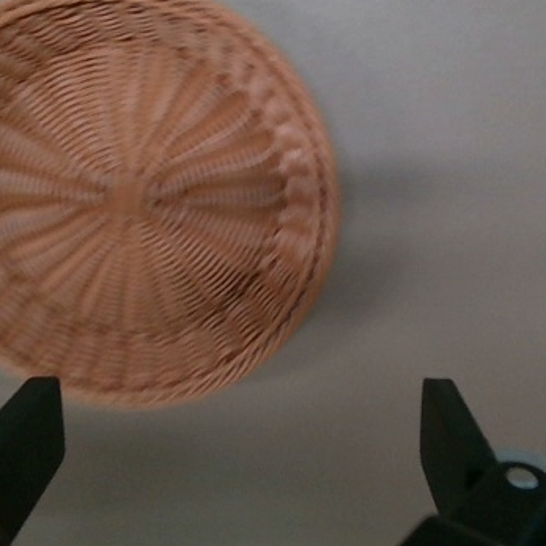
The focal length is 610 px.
In the wrist camera view, aligning the jaws with the basket @ (115, 184) takes a move of 115 millimetres to the left and 11 millimetres up.
Measured along the approach axis, the fingertips are short of the basket @ (115, 184) by 286 millimetres.
